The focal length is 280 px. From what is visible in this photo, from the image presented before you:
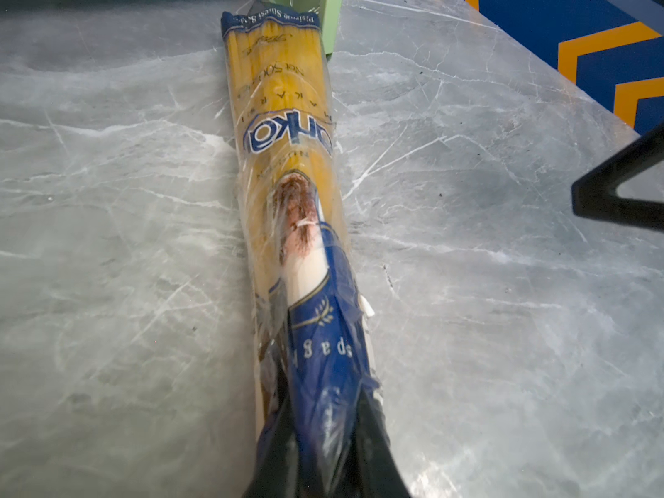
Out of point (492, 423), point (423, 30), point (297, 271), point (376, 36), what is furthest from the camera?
point (423, 30)

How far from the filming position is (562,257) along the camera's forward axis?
0.20 m

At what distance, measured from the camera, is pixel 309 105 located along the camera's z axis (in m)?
0.14

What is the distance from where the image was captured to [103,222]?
0.14 m

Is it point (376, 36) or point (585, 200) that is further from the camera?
point (376, 36)

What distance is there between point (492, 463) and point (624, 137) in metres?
0.34

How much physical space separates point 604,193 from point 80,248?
23.6 cm

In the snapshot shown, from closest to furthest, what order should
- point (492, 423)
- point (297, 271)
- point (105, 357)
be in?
point (297, 271), point (105, 357), point (492, 423)

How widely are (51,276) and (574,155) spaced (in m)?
0.38

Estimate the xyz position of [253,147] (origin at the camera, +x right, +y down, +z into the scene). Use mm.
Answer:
(-38, -45, 132)

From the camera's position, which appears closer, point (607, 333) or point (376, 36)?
point (607, 333)

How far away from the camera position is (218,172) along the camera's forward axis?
0.17 metres

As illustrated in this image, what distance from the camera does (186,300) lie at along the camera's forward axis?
0.441ft

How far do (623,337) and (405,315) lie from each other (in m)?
0.15

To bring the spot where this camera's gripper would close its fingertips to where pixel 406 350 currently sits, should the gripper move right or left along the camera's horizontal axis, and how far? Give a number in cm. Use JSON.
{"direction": "right", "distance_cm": 4.1}

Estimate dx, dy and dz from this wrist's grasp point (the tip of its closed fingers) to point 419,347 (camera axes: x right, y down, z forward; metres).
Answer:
(0.048, -0.001, 0.054)

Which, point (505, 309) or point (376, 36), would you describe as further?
point (376, 36)

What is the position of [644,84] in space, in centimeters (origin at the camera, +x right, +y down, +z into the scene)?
(35.8, -17.6, 32.4)

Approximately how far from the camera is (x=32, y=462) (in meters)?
0.10

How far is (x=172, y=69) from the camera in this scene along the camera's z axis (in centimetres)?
19.9

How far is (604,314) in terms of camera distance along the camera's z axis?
0.603ft

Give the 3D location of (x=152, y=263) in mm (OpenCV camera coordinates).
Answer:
(-90, 7, 138)

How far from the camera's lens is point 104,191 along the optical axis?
14.9cm

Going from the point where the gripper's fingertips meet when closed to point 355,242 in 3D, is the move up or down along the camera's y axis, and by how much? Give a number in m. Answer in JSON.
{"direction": "up", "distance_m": 0.053}

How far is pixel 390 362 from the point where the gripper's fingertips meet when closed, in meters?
0.06

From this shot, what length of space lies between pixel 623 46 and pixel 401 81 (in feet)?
0.96

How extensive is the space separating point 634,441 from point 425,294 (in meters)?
0.13
